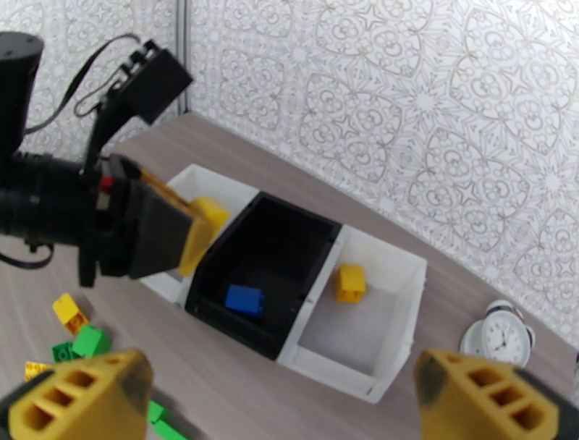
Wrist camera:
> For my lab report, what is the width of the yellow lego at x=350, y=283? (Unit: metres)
About 0.038 m
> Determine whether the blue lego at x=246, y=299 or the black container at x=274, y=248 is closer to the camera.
The blue lego
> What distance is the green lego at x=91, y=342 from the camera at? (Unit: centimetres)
About 26.9 cm
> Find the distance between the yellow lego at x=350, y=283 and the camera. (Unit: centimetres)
About 37.3 cm
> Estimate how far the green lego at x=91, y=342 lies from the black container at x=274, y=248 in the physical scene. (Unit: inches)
About 11.3 in
